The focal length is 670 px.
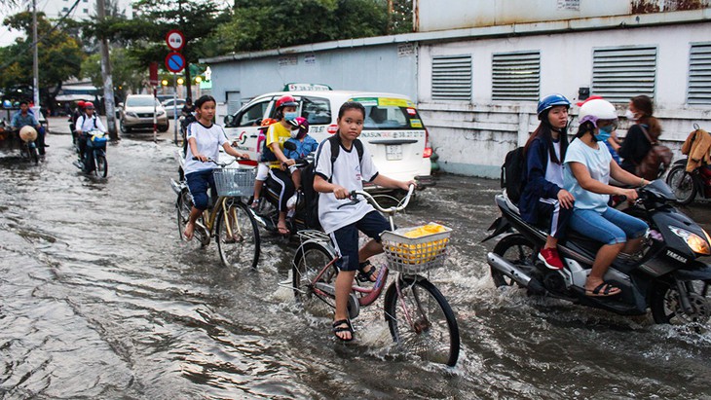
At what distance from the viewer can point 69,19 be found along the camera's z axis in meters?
22.9

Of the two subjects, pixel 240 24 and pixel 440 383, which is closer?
pixel 440 383

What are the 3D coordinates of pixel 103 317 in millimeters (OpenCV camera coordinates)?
(-2113, 989, 5629)

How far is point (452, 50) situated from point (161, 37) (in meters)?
12.5

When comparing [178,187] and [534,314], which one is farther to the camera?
[178,187]

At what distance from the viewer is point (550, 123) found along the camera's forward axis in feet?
17.4

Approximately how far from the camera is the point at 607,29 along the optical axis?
11641mm

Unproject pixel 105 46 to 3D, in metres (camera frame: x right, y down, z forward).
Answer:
(-8.69, -5.36, 23.34)

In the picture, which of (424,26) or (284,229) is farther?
(424,26)

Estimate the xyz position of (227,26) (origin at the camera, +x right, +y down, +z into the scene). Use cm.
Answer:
(-405, -548, 2119)

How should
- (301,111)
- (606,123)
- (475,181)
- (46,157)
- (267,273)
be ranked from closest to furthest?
(606,123) < (267,273) < (301,111) < (475,181) < (46,157)

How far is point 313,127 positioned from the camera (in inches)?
391

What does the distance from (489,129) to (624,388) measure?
32.5 feet

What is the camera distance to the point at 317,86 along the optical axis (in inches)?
559

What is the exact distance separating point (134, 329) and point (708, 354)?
4.28 meters

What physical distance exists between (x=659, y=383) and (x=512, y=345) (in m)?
1.05

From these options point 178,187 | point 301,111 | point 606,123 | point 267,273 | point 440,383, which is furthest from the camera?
point 301,111

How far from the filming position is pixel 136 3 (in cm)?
2261

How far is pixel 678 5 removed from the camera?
1116cm

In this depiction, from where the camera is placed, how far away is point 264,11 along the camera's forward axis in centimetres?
2083

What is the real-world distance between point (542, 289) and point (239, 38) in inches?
674

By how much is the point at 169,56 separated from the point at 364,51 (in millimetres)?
5230

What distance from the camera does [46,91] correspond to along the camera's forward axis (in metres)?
53.9
